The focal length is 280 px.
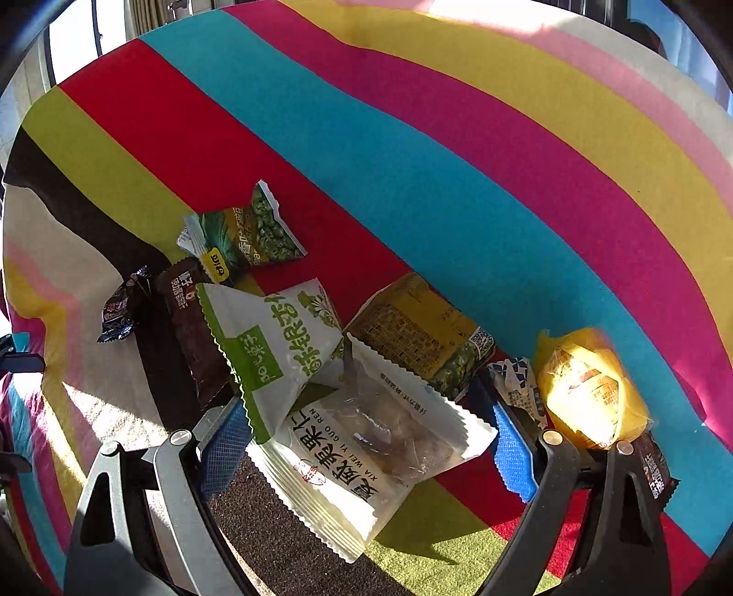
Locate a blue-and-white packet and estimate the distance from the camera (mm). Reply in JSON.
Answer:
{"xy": [518, 381], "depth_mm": 102}

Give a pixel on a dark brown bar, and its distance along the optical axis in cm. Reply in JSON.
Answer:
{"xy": [192, 329], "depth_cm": 11.8}

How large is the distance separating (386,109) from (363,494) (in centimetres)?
18.1

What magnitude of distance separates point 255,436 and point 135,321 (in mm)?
130

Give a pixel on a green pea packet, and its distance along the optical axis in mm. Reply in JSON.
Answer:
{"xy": [247, 238], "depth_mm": 138}

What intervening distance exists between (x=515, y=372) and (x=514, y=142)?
103mm

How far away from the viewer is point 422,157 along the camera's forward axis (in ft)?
0.415

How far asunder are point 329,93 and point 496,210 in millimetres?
128

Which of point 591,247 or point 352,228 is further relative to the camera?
point 352,228

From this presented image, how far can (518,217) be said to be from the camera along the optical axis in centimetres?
11.1

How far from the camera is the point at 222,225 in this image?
136mm

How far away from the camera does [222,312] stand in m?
0.087

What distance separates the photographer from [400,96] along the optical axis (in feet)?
0.411

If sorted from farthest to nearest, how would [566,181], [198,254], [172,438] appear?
1. [198,254]
2. [566,181]
3. [172,438]

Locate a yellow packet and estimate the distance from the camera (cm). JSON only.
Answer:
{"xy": [421, 329], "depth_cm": 11.3}

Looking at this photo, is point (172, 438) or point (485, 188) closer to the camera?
point (172, 438)

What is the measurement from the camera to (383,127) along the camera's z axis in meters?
0.133

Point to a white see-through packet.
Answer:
(380, 440)

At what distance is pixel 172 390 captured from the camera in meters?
0.116

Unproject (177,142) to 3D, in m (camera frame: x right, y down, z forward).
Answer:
(-0.126, -0.107, 0.131)

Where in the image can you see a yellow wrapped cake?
(591, 394)

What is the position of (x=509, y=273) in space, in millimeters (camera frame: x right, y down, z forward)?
(64, -14, 117)

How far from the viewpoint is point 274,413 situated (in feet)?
0.271
